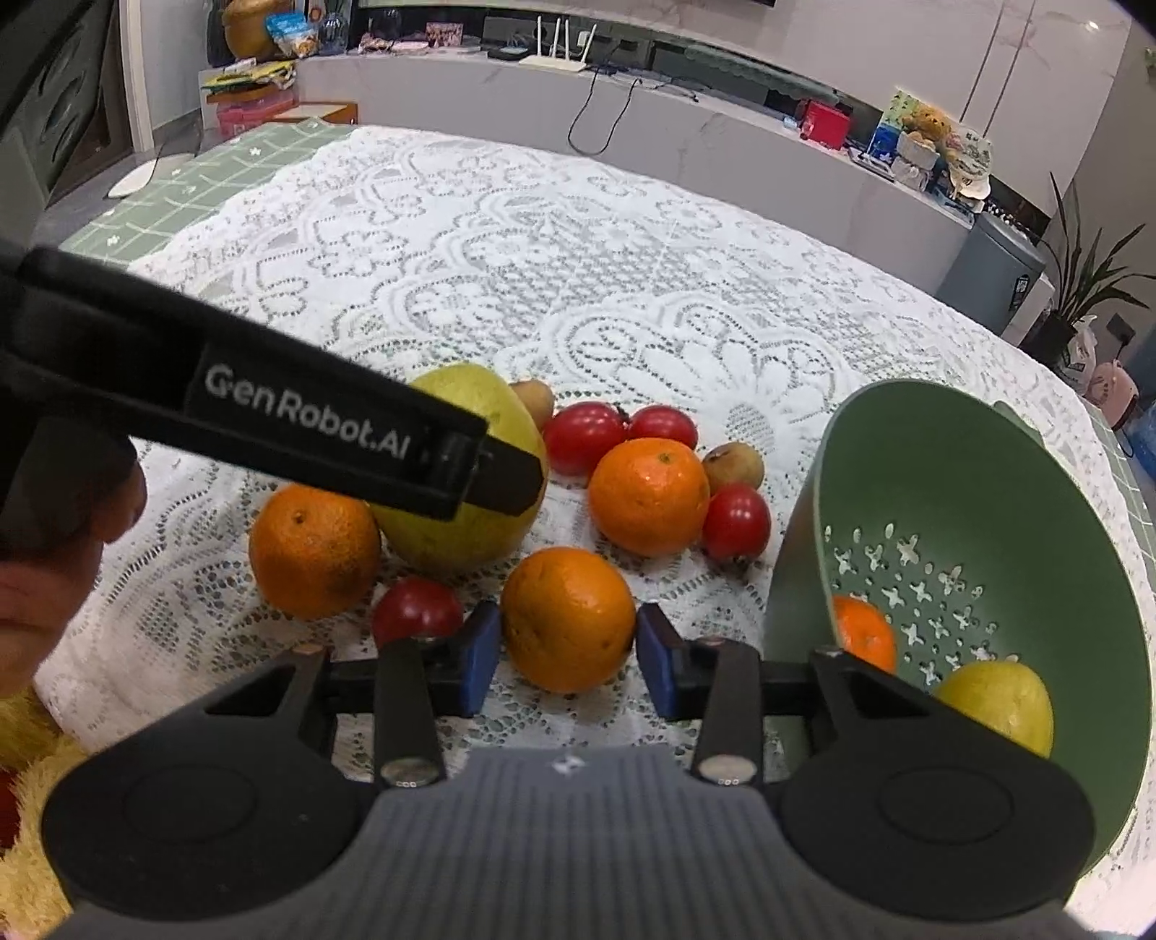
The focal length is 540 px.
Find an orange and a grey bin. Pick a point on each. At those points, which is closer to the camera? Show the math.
Orange: at (568, 605), depth ≈ 14.4 cm
Grey bin: at (997, 265), depth ≈ 104.5 cm
Depths: 14.4 < 104.5
Closer to the camera: orange
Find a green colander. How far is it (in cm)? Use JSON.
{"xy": [937, 513], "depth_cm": 21.9}
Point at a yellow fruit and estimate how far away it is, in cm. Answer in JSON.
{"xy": [479, 536], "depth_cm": 16.1}
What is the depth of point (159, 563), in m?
0.172
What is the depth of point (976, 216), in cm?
119.1
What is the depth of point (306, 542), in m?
0.155
